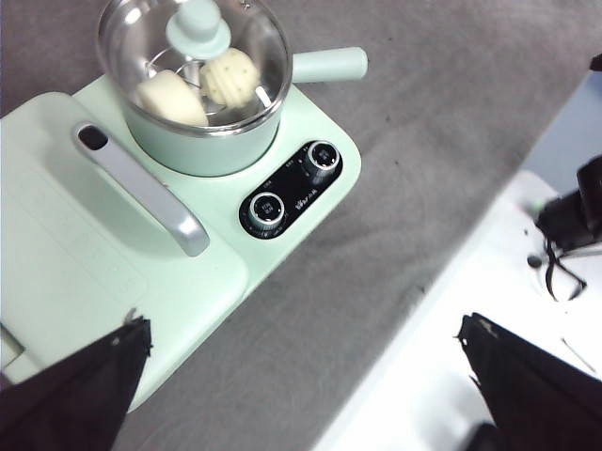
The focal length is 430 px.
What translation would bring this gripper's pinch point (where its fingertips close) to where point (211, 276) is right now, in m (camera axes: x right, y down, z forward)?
(-0.083, 0.013, 0.237)

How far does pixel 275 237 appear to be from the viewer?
0.412 metres

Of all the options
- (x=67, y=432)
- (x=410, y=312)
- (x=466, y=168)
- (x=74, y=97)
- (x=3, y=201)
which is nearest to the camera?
(x=67, y=432)

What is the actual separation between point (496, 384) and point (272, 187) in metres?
0.343

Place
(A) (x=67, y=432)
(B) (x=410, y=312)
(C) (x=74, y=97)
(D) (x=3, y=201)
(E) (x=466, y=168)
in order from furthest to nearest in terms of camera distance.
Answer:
(E) (x=466, y=168) > (B) (x=410, y=312) > (C) (x=74, y=97) > (D) (x=3, y=201) > (A) (x=67, y=432)

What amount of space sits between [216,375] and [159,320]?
10.8 centimetres

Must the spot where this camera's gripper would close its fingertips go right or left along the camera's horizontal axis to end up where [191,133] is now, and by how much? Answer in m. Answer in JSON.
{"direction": "left", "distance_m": 0.093}

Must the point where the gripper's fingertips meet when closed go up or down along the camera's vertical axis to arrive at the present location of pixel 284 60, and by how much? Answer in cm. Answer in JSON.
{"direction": "up", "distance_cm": 17.3}

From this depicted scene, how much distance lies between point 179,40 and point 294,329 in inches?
11.44

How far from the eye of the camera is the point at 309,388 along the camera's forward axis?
17.04 inches

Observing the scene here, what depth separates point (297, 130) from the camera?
457 millimetres

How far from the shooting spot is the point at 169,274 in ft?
1.162

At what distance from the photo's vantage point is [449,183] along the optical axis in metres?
0.544

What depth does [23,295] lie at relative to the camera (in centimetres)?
33.0

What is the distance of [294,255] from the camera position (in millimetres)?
473

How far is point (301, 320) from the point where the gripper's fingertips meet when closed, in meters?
0.337

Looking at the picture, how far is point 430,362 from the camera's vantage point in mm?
466

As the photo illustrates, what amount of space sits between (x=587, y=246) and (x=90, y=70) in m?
0.611

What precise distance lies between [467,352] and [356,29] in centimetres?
56.3

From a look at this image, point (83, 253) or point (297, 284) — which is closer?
point (83, 253)

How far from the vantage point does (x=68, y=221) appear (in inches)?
13.85

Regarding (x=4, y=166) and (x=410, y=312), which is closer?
(x=4, y=166)

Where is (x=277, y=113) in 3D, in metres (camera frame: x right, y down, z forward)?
(-0.027, -0.100, 0.379)

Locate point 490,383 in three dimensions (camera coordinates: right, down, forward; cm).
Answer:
(4.5, 3.9, 10.6)

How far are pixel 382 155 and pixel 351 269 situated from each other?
0.509 feet

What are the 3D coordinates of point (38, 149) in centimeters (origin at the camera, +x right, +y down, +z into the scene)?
(-22.9, -6.5, 36.4)

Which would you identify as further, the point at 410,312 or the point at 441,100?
the point at 441,100
